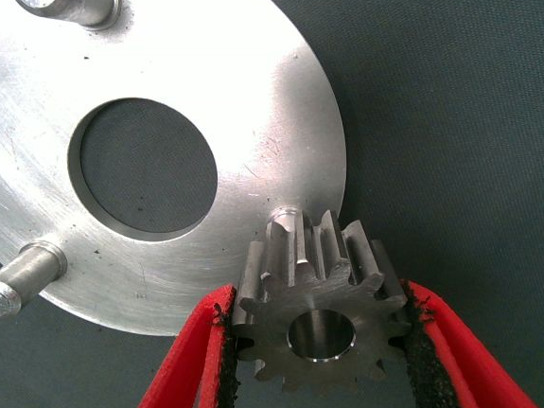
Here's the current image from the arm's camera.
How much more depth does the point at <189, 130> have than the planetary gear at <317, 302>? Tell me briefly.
About 4.4 centimetres further away.
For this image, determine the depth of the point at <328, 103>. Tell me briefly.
Estimated at 11.2 centimetres.
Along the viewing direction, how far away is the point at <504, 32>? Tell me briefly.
About 10.8 centimetres.
